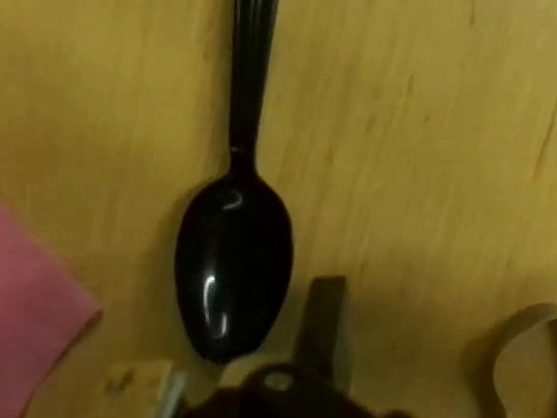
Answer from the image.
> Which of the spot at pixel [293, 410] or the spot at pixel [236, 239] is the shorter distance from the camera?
The spot at pixel [293, 410]
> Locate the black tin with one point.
Not in view
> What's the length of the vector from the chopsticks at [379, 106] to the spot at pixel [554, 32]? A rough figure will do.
No chopsticks in this image
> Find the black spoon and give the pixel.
[236, 239]
